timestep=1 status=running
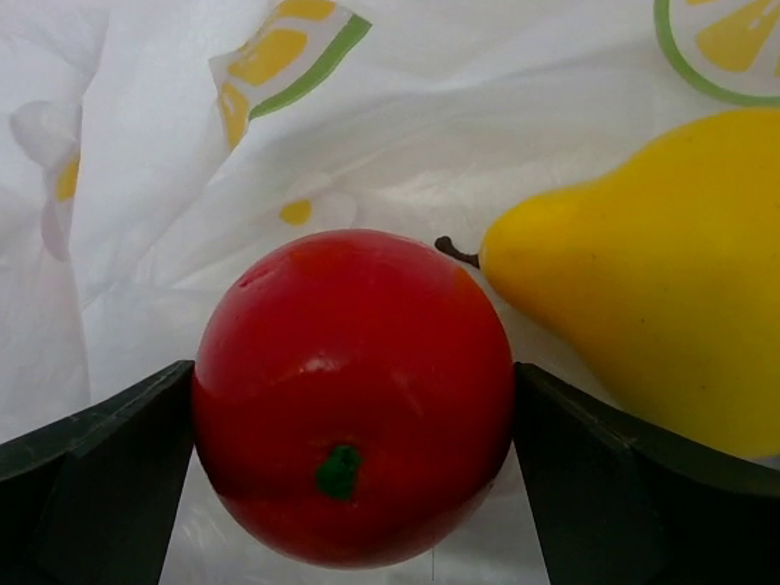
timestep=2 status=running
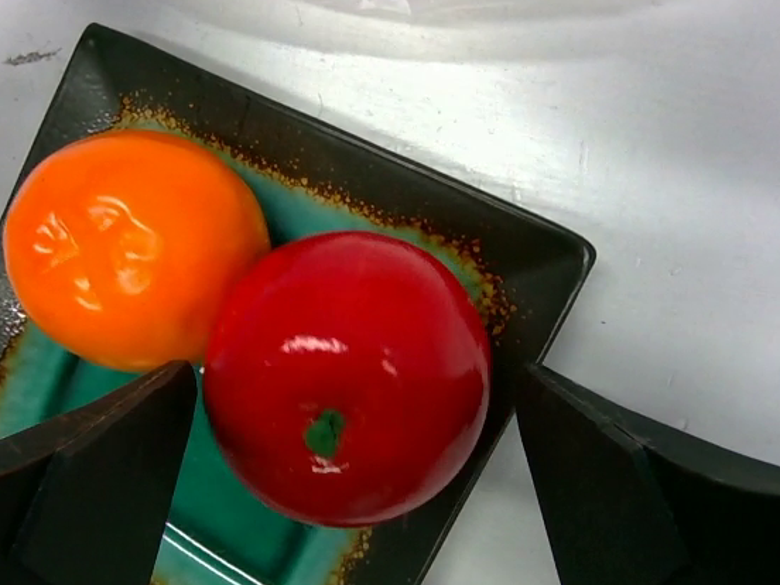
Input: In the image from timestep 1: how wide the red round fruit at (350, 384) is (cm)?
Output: 6.7
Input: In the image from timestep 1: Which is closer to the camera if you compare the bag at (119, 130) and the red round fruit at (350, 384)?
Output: red round fruit
